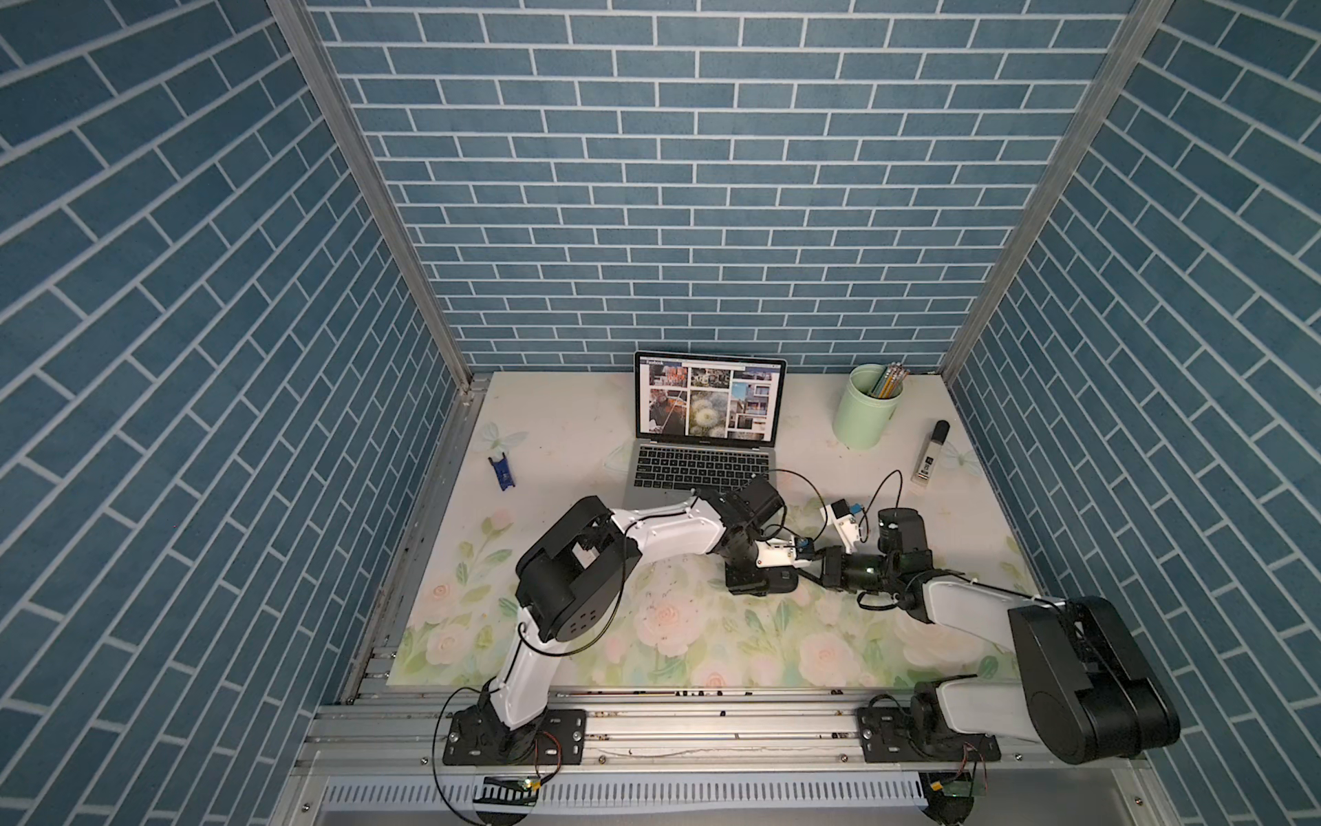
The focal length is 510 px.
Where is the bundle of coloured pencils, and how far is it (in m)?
(889, 383), 1.006 m
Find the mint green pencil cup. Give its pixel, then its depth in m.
(861, 425), 1.072 m
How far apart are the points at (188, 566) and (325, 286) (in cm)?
43.3
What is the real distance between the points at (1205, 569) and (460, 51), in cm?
125.1
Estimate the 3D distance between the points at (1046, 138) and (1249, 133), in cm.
29.7
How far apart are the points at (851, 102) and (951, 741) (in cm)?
96.0
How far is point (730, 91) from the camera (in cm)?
79.4
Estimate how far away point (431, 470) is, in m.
1.12
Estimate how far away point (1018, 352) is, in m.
1.00
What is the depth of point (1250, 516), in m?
0.60
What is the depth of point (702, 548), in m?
0.66
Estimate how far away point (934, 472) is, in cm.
105.8
